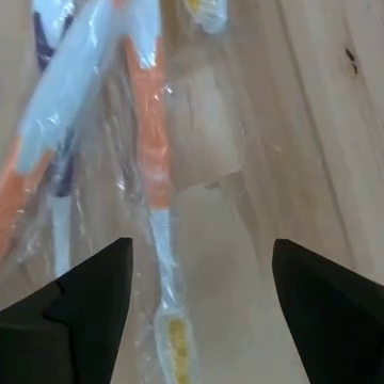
State whether the orange-and-white toothbrush at pixel (154, 182) appears left or right of the gripper.
left
With 0.045 metres more along my pointing direction, would I still be short of the orange-and-white toothbrush at pixel (154, 182)? Write 1 for yes and 0 for no.
0
